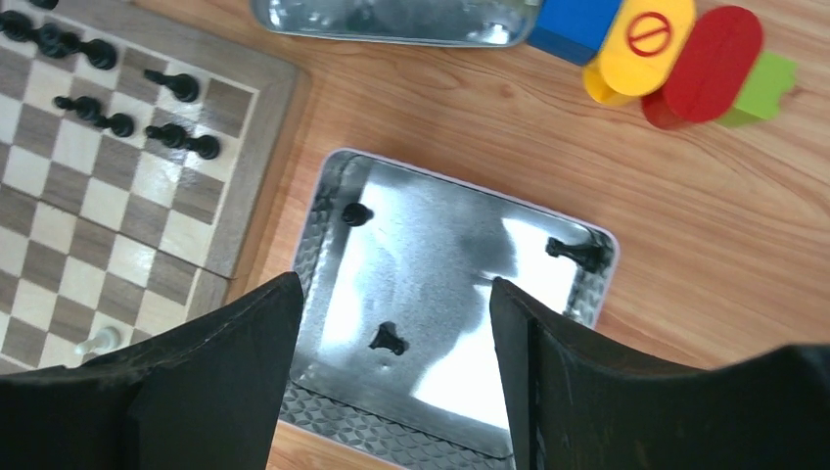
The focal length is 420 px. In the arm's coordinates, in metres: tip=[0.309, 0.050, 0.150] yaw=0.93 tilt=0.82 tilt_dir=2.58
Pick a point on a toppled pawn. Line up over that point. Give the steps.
Toppled pawn: pixel (171, 134)
Spot straight below the gripper: (421, 247)
Error right in the picture ≈ -0.154 m
Error up in the picture ≈ 0.075 m
Picture right, in the arm's axes = (cos(yaw), sin(yaw)) = (cos(0.93), sin(0.93)) = (0.598, 0.802)
Picture up, in the arm's axes = (-sin(yaw), cos(yaw)) = (-0.802, 0.598)
Move = error right × picture right + error up × picture up = -0.154 × (0.598, 0.802) + 0.075 × (-0.802, 0.598) = (-0.152, -0.079) m
New position = tip + move = (0.309, 0.050) + (-0.152, -0.079) = (0.157, -0.029) m
Length of the move = √((-0.152)² + (-0.079)²) = 0.171 m
Lined up before moving (within 0.02 m)? 0.171 ≥ 0.02, so no
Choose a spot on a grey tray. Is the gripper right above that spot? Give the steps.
Grey tray: pixel (398, 271)
Spot straight below the gripper: (421, 247)
Error right in the picture ≈ -0.016 m
Error up in the picture ≈ -0.017 m
Picture right, in the arm's axes = (cos(yaw), sin(yaw)) = (cos(0.93), sin(0.93)) = (0.598, 0.802)
Picture up, in the arm's axes = (-sin(yaw), cos(yaw)) = (-0.802, 0.598)
Move = error right × picture right + error up × picture up = -0.016 × (0.598, 0.802) + (-0.017) × (-0.802, 0.598) = (0.004, -0.023) m
New position = tip + move = (0.309, 0.050) + (0.004, -0.023) = (0.313, 0.027) m
Length of the move = √(0.004² + (-0.023)²) = 0.023 m
Lined up (within 0.02 m)? 0.023 ≥ 0.02, so no
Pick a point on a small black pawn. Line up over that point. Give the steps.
Small black pawn: pixel (182, 83)
Spot straight below the gripper: (421, 247)
Error right in the picture ≈ -0.144 m
Error up in the picture ≈ 0.104 m
Picture right, in the arm's axes = (cos(yaw), sin(yaw)) = (cos(0.93), sin(0.93)) = (0.598, 0.802)
Picture up, in the arm's axes = (-sin(yaw), cos(yaw)) = (-0.802, 0.598)
Move = error right × picture right + error up × picture up = -0.144 × (0.598, 0.802) + 0.104 × (-0.802, 0.598) = (-0.170, -0.053) m
New position = tip + move = (0.309, 0.050) + (-0.170, -0.053) = (0.139, -0.003) m
Length of the move = √((-0.170)² + (-0.053)²) = 0.178 m
Lined up before moving (within 0.02 m)? 0.178 ≥ 0.02, so no
